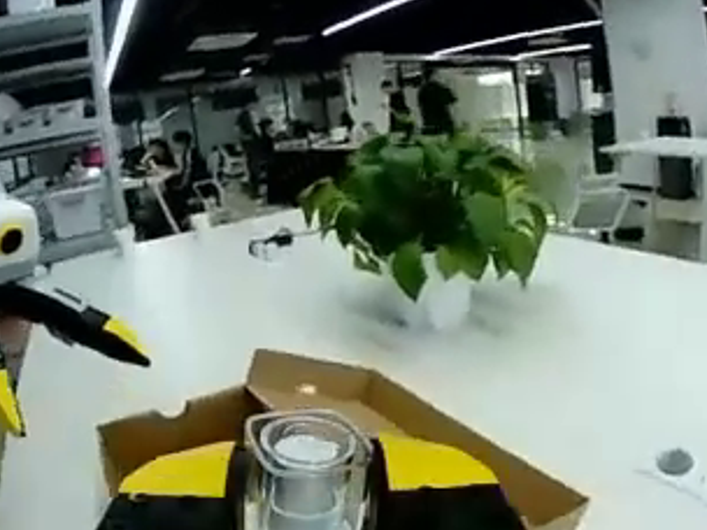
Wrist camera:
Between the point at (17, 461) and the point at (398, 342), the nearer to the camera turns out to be the point at (17, 461).
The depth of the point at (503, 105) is 5.56 meters.
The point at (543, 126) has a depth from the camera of 5.46 meters.
